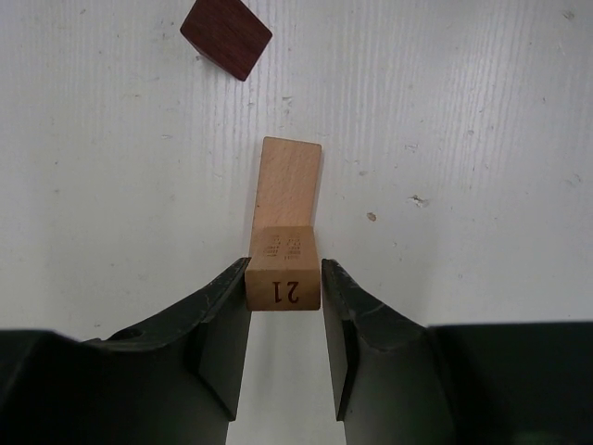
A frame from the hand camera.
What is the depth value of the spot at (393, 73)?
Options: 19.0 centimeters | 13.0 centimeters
19.0 centimeters
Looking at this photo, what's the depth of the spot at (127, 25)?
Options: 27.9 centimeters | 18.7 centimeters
18.7 centimeters
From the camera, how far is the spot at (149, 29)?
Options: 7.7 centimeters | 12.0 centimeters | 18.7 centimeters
18.7 centimeters
